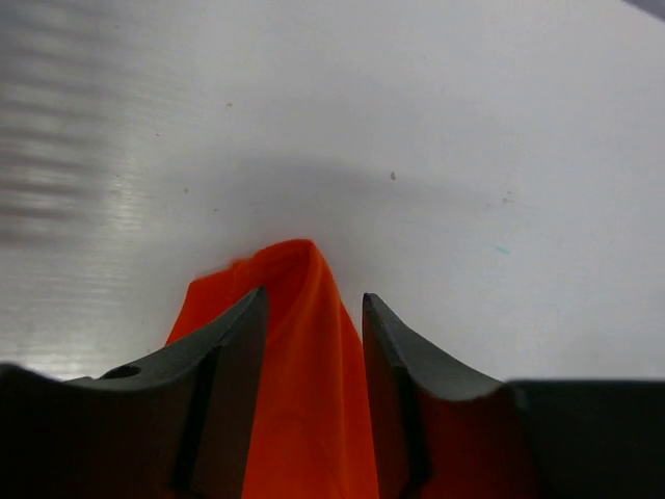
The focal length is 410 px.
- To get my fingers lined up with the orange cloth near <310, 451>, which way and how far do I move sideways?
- 0.4 cm to the left.
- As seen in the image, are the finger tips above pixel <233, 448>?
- Yes.
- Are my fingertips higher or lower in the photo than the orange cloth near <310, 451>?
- Higher.
